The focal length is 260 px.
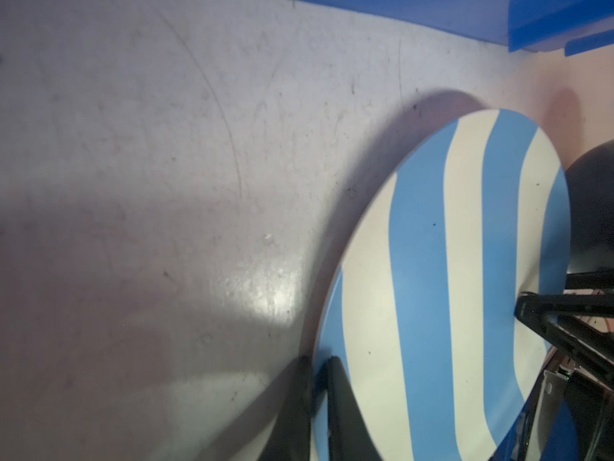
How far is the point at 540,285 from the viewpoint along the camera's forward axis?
17.6 centimetres

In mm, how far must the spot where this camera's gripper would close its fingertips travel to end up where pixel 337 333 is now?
16

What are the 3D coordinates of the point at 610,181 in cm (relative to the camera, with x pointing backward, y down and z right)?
(-18.8, -3.5, 23.5)

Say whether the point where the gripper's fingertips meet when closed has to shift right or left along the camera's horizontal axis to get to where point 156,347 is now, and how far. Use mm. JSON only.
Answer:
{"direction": "left", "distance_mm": 43}

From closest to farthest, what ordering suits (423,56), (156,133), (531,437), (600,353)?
(156,133) → (423,56) → (600,353) → (531,437)

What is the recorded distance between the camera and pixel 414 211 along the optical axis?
10.5cm

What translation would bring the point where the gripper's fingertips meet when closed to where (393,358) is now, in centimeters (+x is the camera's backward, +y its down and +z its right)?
(-2.0, 0.4, 3.6)

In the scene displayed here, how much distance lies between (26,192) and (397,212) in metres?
0.103

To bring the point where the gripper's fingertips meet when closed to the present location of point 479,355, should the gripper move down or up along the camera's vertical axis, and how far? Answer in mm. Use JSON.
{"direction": "down", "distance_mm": 22}

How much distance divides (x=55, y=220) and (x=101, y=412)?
4.4 centimetres

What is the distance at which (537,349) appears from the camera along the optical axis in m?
0.192

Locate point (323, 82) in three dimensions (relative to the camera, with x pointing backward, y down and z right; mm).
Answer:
(-83, -45, 6)

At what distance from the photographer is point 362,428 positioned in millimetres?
63

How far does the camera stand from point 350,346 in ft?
0.332

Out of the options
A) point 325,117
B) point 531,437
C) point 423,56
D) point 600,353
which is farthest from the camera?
point 531,437

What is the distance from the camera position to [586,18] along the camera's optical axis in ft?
0.310

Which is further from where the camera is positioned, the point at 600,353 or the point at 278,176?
the point at 600,353

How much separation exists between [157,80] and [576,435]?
338 millimetres

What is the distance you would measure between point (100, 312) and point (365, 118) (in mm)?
96

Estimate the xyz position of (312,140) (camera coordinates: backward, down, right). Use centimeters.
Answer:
(-8.4, -2.8, 0.2)

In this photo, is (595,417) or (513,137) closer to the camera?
(513,137)

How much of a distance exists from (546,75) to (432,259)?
0.624ft

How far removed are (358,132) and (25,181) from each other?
0.088 meters

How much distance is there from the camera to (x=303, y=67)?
79 millimetres

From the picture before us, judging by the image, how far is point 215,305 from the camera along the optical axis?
0.077m

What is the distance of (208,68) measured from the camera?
6.6 cm

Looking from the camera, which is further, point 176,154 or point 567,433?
point 567,433
